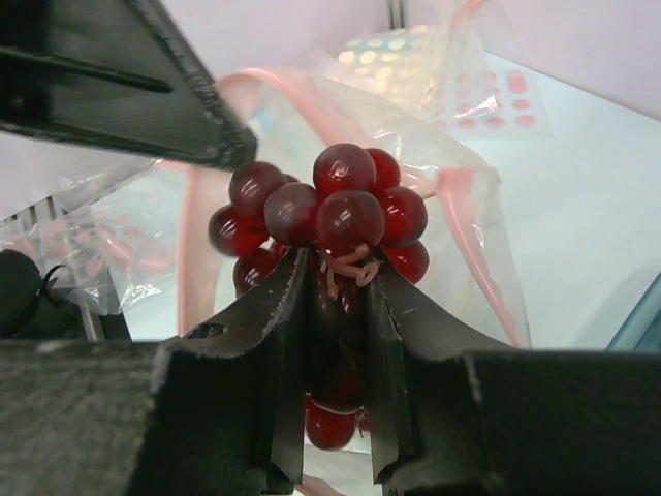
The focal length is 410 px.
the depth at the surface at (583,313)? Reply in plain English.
About 0.379 meters from the camera.
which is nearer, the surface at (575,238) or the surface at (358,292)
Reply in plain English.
Should be the surface at (358,292).
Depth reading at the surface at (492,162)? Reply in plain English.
Somewhere near 0.544 meters.
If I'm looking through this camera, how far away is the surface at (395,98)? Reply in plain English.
Looks like 0.675 meters.
